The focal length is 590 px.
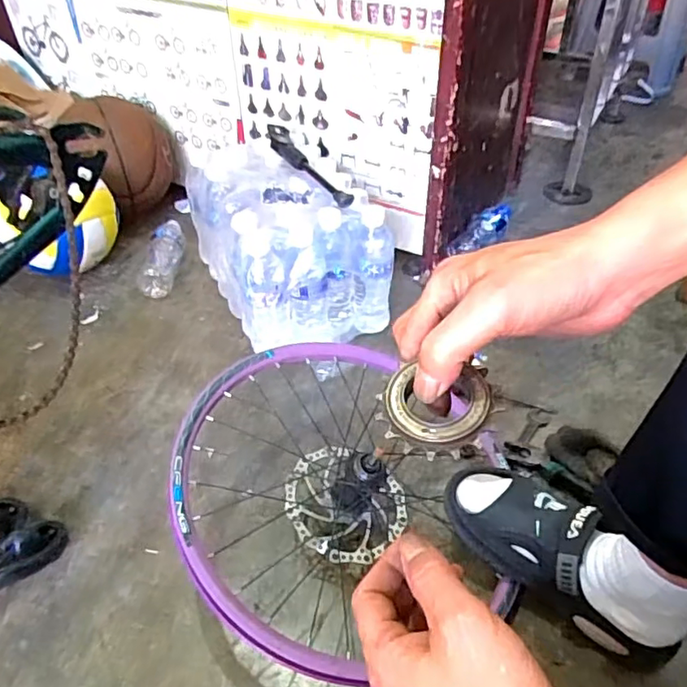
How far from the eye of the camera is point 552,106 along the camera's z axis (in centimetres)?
175.1

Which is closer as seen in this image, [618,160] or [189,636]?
[189,636]

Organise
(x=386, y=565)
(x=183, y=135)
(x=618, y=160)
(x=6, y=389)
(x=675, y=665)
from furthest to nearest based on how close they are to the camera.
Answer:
(x=618, y=160) → (x=183, y=135) → (x=6, y=389) → (x=675, y=665) → (x=386, y=565)

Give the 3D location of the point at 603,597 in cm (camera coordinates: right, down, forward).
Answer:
(25.7, 25.1, 56.4)

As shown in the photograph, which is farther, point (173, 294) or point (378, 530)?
point (173, 294)

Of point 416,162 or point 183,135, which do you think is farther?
point 183,135

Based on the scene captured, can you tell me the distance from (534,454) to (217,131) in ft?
2.90

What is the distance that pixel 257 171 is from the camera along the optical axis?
0.98 m

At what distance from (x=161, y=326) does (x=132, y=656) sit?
549 millimetres

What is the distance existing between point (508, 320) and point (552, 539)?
1.269 feet

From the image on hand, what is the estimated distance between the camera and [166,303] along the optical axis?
1.06 m

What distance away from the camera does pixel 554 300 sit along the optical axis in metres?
0.29

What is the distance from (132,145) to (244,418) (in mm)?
644

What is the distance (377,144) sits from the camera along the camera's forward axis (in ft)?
3.43

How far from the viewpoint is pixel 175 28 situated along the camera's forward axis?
111.6 cm

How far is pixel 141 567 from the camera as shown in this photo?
0.69 metres

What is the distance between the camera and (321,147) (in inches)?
43.33

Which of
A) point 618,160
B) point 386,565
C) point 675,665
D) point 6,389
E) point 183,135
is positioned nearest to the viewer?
point 386,565

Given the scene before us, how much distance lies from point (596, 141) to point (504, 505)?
4.241 ft

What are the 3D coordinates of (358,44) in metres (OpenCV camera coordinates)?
(0.025, -0.474, 0.954)

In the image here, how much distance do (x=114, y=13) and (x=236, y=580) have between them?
1.09 meters

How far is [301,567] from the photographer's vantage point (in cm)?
68.5

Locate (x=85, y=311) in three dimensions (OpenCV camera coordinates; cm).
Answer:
(-45.5, -5.5, 105.1)
